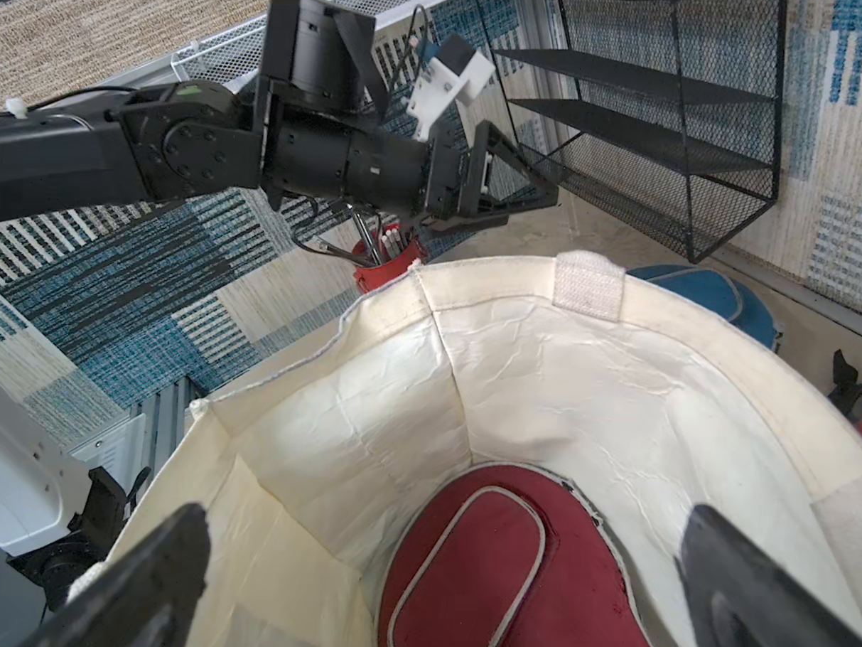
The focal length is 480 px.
To center the dark red cover at (575, 646) on the gripper's axis, what sideways and vertical motion is required? Round it. Right: 8 cm; down: 25 cm
how much further does the gripper need to advance to be level with the dark red cover at (575, 646)
Round it. 11 cm
